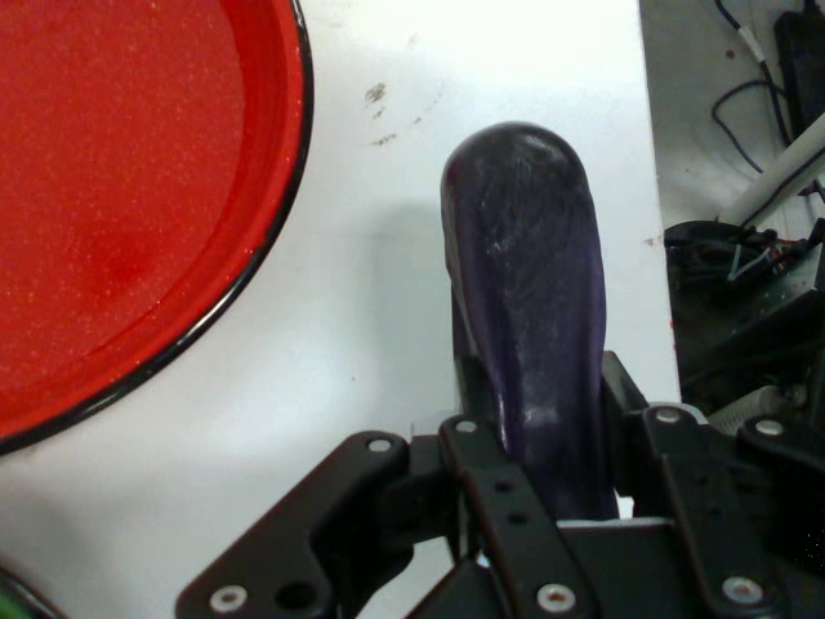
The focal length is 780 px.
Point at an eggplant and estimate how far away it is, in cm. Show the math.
Location: (529, 310)
Endpoints: (464, 331), (605, 314)
Size in the image = √((605 - 464)² + (331 - 314)²) = 142 px
Actual size ≈ 3.3 cm
Depth = focal length · actual size / size in the image = 780 · 3.3 / 142 = 18.1 cm
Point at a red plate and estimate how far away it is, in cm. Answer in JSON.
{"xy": [129, 194], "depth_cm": 25.3}
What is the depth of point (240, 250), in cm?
22.9
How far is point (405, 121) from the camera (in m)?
0.28
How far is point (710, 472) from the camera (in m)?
0.12
